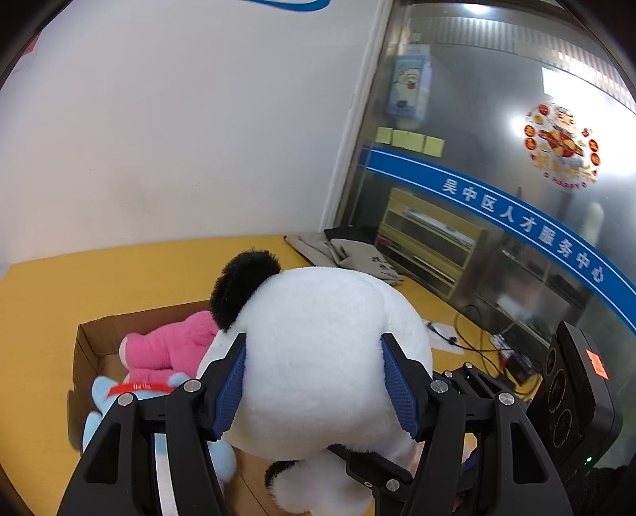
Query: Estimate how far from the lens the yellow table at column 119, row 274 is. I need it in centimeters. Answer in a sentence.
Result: The camera sees the yellow table at column 119, row 274 at a depth of 44 centimeters.
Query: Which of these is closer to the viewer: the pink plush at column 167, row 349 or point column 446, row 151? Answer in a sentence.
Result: Of point column 446, row 151 and the pink plush at column 167, row 349, the one nearer the lens is the pink plush at column 167, row 349.
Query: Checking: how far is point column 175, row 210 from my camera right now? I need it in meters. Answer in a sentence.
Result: The estimated depth of point column 175, row 210 from the camera is 0.60 meters.
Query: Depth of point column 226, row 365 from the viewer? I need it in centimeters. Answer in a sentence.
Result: From the viewpoint of this photo, point column 226, row 365 is 9 centimeters away.
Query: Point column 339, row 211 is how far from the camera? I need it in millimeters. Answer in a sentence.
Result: The z-distance from the camera to point column 339, row 211 is 960 millimeters.
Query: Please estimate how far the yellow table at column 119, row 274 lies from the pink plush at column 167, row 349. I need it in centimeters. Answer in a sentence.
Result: From the yellow table at column 119, row 274 to the pink plush at column 167, row 349 it is 34 centimeters.
